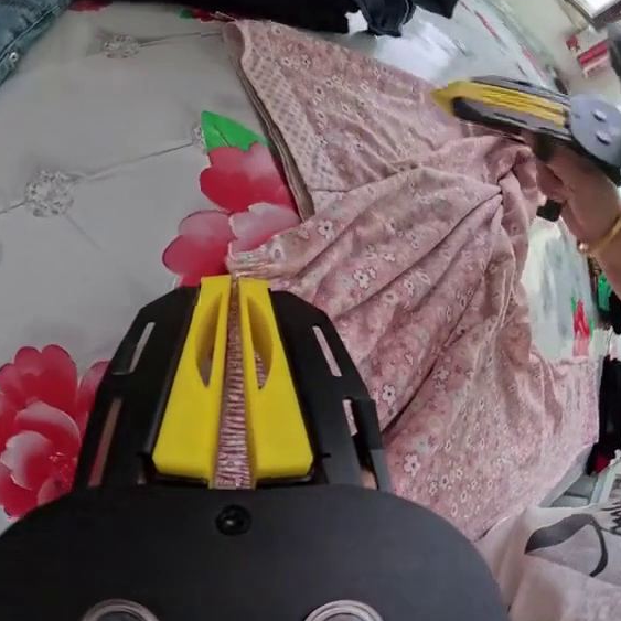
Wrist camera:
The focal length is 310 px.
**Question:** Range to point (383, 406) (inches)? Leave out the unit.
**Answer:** 9.6

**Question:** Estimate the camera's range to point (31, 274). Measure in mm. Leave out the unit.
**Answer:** 136

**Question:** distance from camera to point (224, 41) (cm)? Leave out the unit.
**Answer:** 21.6

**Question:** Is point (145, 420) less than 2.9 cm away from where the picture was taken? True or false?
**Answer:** False.

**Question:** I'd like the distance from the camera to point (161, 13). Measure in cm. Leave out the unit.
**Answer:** 18.6

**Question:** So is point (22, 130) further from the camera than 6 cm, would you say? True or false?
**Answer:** True.

